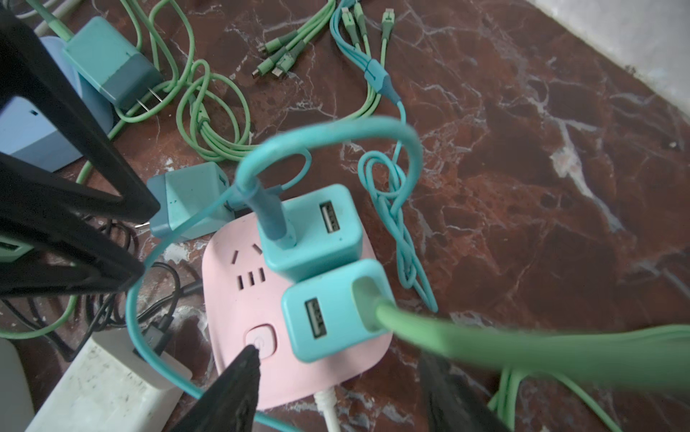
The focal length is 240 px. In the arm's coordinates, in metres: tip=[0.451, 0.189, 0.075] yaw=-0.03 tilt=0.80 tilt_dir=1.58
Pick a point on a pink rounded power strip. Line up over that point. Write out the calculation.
Pink rounded power strip: pixel (243, 288)
Where the gripper would land: (333, 356)
Error right in the image ≈ -0.053 m
Error up in the image ≈ 0.026 m
Image right, in the arm's axes = (cos(yaw), sin(yaw)) = (cos(-0.03), sin(-0.03)) = (1.000, -0.030)
Image up, in the arm's axes = (-sin(yaw), cos(yaw)) = (0.030, 1.000)
Move = error right * image right + error up * image up = -0.053 * (1.000, -0.030) + 0.026 * (0.030, 1.000) = (-0.052, 0.028) m
New position = tip + move = (0.451, 0.189) + (-0.052, 0.028) = (0.399, 0.217) m
Distance to move = sqrt((-0.052)^2 + 0.028^2) = 0.059 m
Lined up before moving (within 0.02 m)? 0.059 >= 0.02, so no
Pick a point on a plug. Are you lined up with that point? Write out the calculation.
Plug: pixel (327, 305)
Where the gripper would land: (333, 356)
Error right in the image ≈ -0.003 m
Error up in the image ≈ 0.018 m
Image right, in the arm's axes = (cos(yaw), sin(yaw)) = (cos(-0.03), sin(-0.03)) = (1.000, -0.030)
Image up, in the arm's axes = (-sin(yaw), cos(yaw)) = (0.030, 1.000)
Move = error right * image right + error up * image up = -0.003 * (1.000, -0.030) + 0.018 * (0.030, 1.000) = (-0.002, 0.018) m
New position = tip + move = (0.451, 0.189) + (-0.002, 0.018) = (0.449, 0.207) m
Distance to move = sqrt((-0.002)^2 + 0.018^2) = 0.018 m
Lined up (within 0.02 m)? 0.018 < 0.02, so yes
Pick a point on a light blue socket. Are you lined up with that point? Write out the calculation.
Light blue socket: pixel (322, 251)
Where the gripper would land: (333, 356)
Error right in the image ≈ -0.004 m
Error up in the image ≈ 0.037 m
Image right, in the arm's axes = (cos(yaw), sin(yaw)) = (cos(-0.03), sin(-0.03)) = (1.000, -0.030)
Image up, in the arm's axes = (-sin(yaw), cos(yaw)) = (0.030, 1.000)
Move = error right * image right + error up * image up = -0.004 * (1.000, -0.030) + 0.037 * (0.030, 1.000) = (-0.003, 0.037) m
New position = tip + move = (0.451, 0.189) + (-0.003, 0.037) = (0.448, 0.226) m
Distance to move = sqrt((-0.003)^2 + 0.037^2) = 0.037 m
Lined up (within 0.02 m)? 0.037 >= 0.02, so no
